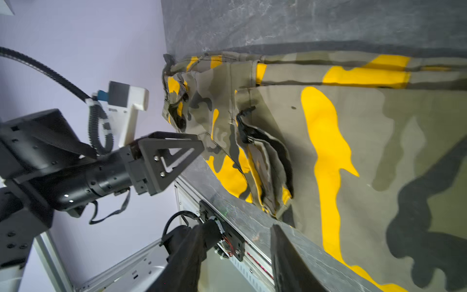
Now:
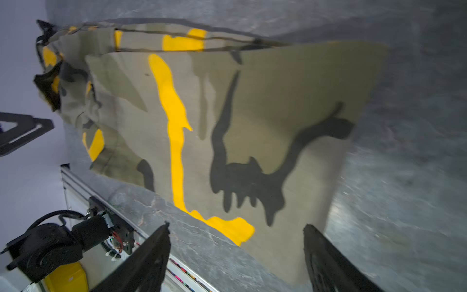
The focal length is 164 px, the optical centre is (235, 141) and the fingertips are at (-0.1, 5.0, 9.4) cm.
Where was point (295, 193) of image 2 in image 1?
out of view
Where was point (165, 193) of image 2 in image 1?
[310, 234]
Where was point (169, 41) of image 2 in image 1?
[338, 74]
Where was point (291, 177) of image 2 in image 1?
out of view
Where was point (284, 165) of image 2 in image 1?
out of view
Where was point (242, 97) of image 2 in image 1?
out of view
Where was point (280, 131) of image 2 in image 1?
out of view
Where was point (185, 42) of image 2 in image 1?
[372, 75]
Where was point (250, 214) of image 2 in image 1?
out of view
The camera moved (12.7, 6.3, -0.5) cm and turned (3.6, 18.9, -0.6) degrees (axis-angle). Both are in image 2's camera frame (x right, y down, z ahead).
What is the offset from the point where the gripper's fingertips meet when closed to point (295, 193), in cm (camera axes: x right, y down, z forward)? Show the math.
Match in image 1: out of view, so can't triangulate
Depth ≈ 14.9 cm
Right of the camera ≈ 5.5 cm
Down from the camera ≈ 4.5 cm
From the fingertips = (right, down, depth) − fingertips = (5.5, 4.5, 14.9) − (-0.1, 5.0, 9.4) = (5.6, -0.5, 5.5) cm
Would closing now pinch that exact spot? no
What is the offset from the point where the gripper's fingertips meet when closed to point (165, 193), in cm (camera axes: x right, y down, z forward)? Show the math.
Match in image 1: (310, 234)
Lens distortion: small
Corrected for the turn = (310, 234) rotated by (-3.6, -18.9, 0.6) degrees = (252, 240)
Parallax in x = 252 − 165 = 87 px
Pixels from centre = 252 − 235 = 17 px
Depth = (focal length × move right − pixels from centre × move ahead) / parallax = (164 × 12.7 − 17 × (-0.5)) / 87 = (2082.8 − (-8.5)) / 87 = 2091.3 / 87 = 24.0 cm
Right of the camera ≈ -10.3 cm
Down from the camera ≈ 7.2 cm
From the fingertips = (right, down, depth) − fingertips = (-10.3, 7.2, 24.0) − (-0.1, 5.0, 9.4) = (-10.2, 2.2, 14.6) cm
Would closing now pinch that exact spot? no
